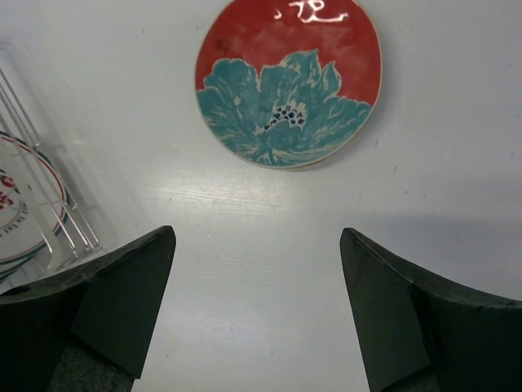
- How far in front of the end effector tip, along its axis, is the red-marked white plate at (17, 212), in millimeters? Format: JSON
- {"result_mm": 145}
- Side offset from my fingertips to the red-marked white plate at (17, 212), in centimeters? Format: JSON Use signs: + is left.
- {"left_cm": 29.9}
